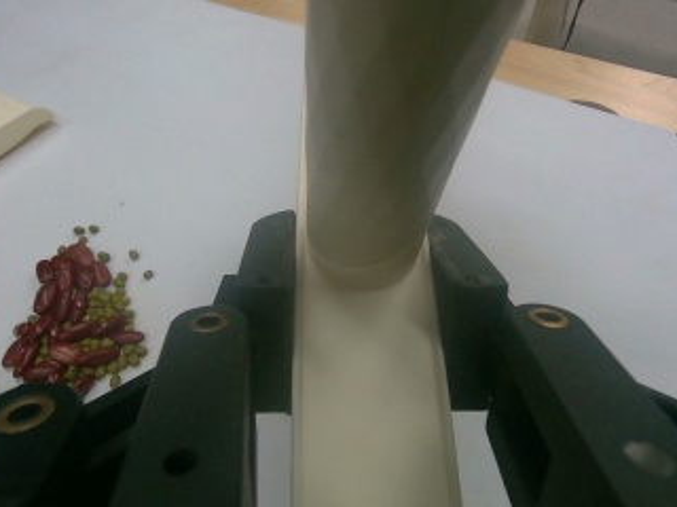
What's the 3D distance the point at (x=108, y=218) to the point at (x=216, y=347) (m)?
0.200 m.
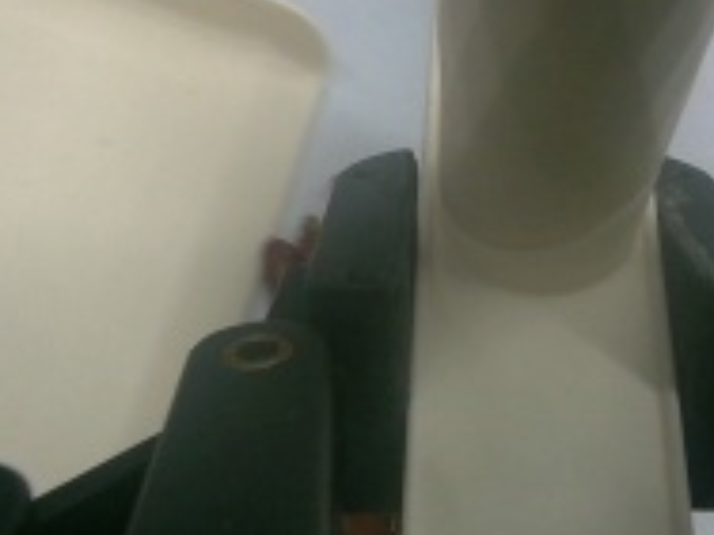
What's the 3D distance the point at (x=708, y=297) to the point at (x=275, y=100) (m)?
0.135 m.
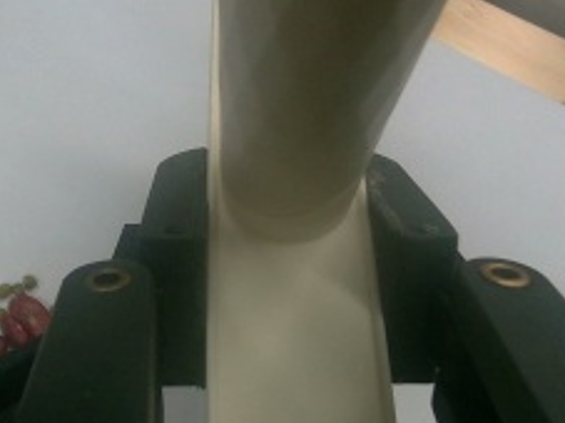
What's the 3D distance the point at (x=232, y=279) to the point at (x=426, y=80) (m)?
0.231 m.
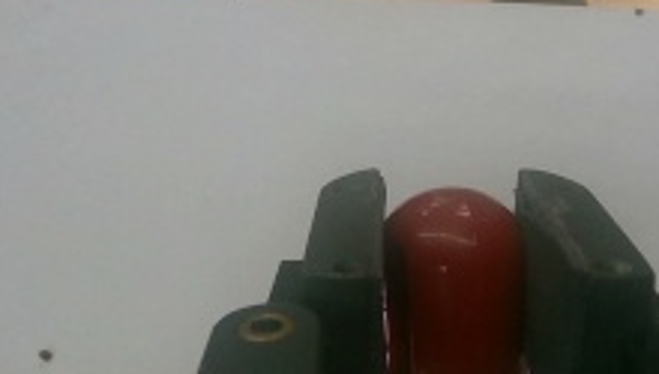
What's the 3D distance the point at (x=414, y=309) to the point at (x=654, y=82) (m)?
0.210 m.
